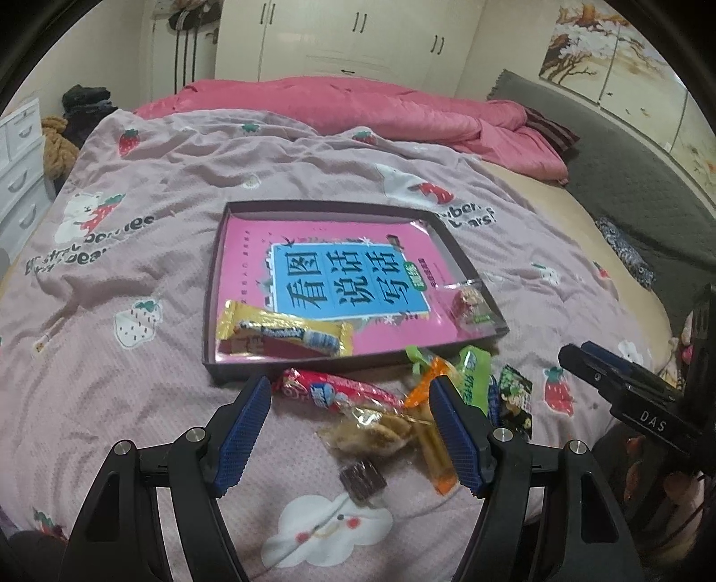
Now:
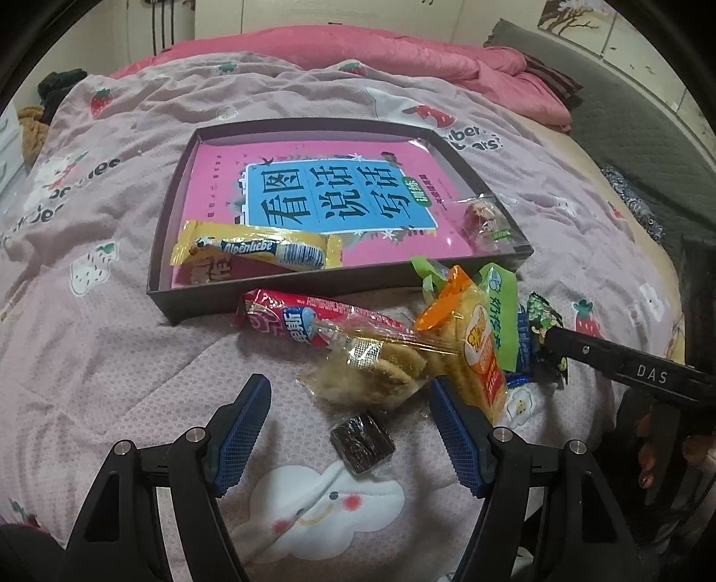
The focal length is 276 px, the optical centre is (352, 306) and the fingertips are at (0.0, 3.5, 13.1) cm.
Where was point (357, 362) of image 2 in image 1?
[363, 426]
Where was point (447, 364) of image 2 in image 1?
[426, 429]
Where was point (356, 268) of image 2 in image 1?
[363, 356]
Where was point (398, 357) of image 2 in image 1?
[392, 423]
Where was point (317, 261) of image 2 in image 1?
[334, 346]
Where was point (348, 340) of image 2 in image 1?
[357, 411]
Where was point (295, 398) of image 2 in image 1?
[314, 446]
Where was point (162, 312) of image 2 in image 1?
[209, 375]
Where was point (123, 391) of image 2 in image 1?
[176, 434]
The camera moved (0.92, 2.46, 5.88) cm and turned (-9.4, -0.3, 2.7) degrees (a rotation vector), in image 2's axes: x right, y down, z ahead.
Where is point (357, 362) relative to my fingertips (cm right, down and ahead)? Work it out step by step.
Same point in image 1: (363, 426)
Lens distortion: too large to triangulate
Depth by eye ≈ 11.9 cm
Right of the camera = (x - centre x) · depth / focal length = (357 - 352) · 11.9 / 276 = 0.2 cm
Down from the camera = (y - centre y) · depth / focal length = (362 - 306) · 11.9 / 276 = 2.4 cm
From the fingertips = (right, down, depth) - fingertips = (0.2, 2.4, 11.9) - (0.0, 3.5, 13.1) = (0.2, -1.1, -1.2) cm
Between the fingers? maybe
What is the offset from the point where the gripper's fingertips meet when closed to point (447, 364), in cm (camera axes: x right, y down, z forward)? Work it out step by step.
Same point in image 1: (426, 429)
Lens distortion: too large to triangulate
Depth by eye ≈ 12.5 cm
Right of the camera ≈ 4.6 cm
Down from the camera ≈ 2.8 cm
From the fingertips = (right, down, depth) - fingertips = (4.6, 2.8, 12.5) - (0.0, 3.5, 13.1) = (4.6, -0.7, -0.6) cm
Between the fingers? maybe
